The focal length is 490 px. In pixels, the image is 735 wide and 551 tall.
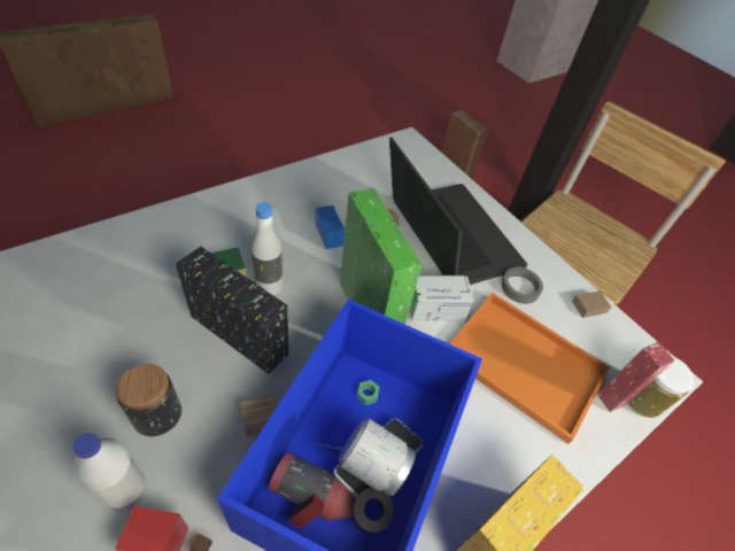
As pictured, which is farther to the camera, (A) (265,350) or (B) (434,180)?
(B) (434,180)

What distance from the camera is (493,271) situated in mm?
1188

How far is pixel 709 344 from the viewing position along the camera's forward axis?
209.4 cm

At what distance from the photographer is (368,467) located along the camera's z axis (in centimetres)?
71.9

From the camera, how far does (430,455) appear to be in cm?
89.0

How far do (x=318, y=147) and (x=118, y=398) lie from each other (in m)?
2.118

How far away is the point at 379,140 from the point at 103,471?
1136 mm

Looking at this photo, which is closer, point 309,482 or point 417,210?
point 309,482

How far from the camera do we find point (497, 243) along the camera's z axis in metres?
1.252

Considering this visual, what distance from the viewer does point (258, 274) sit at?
41.01 inches

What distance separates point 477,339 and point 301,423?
16.36 inches

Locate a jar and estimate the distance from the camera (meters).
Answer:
[148, 400], 0.787 meters

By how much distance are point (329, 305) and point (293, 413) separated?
31.5cm

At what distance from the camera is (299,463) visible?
31.56 inches

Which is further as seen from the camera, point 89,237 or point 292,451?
point 89,237

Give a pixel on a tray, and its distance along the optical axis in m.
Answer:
(532,366), 1.033 m

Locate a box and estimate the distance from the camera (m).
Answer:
(635, 377), 0.898 m

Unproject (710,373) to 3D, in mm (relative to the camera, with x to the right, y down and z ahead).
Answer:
(1449, 414, 1995)

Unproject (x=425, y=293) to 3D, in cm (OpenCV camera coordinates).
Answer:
(12.5, 3.7, 104.0)

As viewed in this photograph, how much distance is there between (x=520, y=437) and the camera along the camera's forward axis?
930 millimetres
